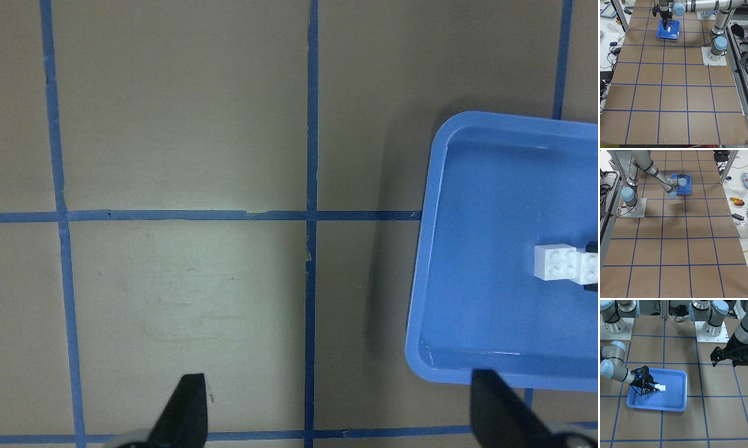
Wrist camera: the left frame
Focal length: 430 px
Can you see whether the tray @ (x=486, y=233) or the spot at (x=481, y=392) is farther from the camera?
tray @ (x=486, y=233)
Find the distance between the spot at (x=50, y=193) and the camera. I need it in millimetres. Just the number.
413
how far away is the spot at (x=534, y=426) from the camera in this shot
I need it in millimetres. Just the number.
110
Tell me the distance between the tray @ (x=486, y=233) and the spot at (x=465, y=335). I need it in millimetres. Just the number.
110
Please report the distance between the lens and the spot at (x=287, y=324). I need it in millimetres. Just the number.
446
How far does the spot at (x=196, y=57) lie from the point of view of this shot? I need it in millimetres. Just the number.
400
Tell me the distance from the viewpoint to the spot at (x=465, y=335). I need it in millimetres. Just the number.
455
